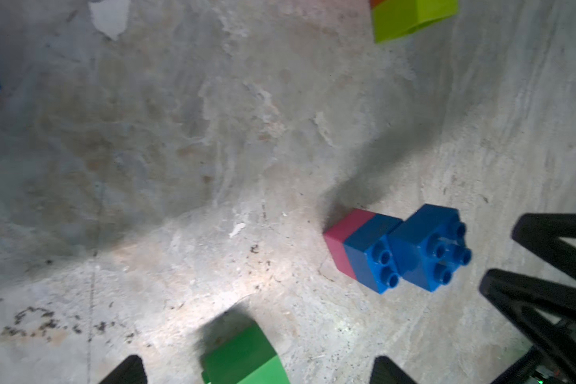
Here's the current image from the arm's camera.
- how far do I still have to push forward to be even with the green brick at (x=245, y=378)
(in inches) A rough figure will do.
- 1 in.
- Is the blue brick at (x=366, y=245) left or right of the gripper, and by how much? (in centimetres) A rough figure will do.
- 6 cm right.
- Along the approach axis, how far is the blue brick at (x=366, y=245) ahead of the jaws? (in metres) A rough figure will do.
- 0.07 m.
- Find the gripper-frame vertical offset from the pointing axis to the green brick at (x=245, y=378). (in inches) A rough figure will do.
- 2 in down.
